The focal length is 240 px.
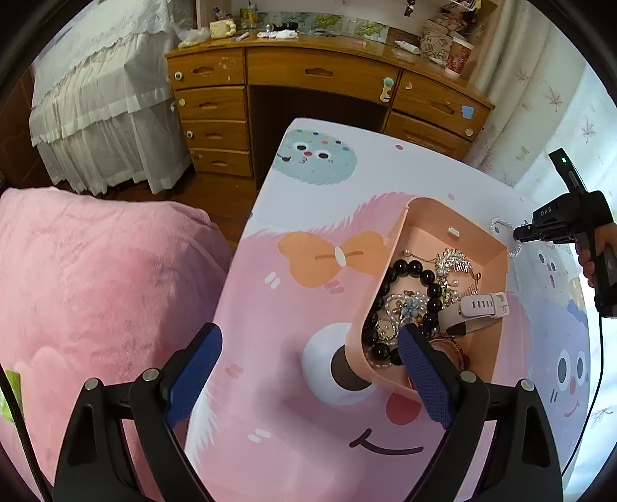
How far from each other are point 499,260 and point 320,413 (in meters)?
0.235

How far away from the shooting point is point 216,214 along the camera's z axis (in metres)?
1.031

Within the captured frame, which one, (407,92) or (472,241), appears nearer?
(472,241)

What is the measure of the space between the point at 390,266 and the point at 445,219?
0.268ft

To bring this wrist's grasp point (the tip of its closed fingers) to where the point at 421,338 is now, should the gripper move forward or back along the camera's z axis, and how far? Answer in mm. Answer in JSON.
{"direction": "back", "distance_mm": 37}

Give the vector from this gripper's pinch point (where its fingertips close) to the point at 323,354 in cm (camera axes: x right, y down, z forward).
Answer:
(1.3, 3.9, 5.0)

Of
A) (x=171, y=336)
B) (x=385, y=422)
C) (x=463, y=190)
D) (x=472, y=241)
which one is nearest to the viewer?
(x=385, y=422)

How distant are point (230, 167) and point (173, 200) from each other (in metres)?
0.349

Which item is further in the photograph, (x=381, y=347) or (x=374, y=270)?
(x=374, y=270)

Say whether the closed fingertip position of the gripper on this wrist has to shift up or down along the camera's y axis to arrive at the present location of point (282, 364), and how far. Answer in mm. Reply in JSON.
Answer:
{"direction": "down", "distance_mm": 46}

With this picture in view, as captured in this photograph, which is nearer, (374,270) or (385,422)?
(385,422)

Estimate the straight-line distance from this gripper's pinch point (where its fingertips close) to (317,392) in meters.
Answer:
0.076

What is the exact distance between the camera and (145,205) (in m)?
0.396

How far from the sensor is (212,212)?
40.74 inches

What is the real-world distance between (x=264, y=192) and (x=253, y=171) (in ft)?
2.804

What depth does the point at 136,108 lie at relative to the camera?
2.008 ft

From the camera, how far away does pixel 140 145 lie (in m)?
0.757

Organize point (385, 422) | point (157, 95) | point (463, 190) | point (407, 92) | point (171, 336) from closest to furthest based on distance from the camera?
point (385, 422) → point (463, 190) → point (171, 336) → point (407, 92) → point (157, 95)

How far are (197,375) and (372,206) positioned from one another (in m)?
0.239

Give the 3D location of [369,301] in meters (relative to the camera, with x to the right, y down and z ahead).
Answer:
(0.043, 0.027, 0.161)

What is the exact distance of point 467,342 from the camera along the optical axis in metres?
0.187

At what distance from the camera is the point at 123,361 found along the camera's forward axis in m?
0.279

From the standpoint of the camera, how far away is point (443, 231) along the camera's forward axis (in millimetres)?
229

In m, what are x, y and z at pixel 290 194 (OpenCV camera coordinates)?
(-0.019, -0.075, 0.256)

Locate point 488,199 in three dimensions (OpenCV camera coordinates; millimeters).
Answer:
(297, -103, 296)

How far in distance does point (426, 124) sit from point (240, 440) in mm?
905

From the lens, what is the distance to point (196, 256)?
1.421 ft
